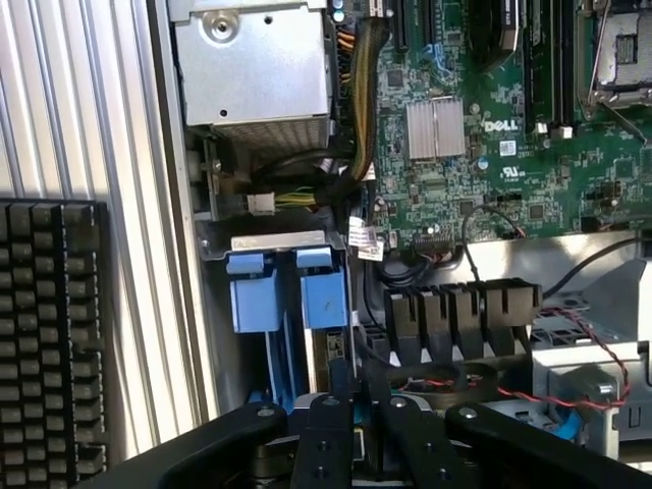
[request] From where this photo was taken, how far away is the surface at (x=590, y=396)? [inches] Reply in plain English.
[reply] From the lens, the surface at (x=590, y=396) is about 8.4 inches away.
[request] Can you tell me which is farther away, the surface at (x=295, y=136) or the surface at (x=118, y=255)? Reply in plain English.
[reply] Measured from the camera, the farther of the surface at (x=295, y=136) and the surface at (x=118, y=255) is the surface at (x=118, y=255).
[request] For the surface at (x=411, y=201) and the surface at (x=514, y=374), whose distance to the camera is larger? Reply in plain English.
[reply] Of the surface at (x=411, y=201) and the surface at (x=514, y=374), the one with the larger depth is the surface at (x=411, y=201).
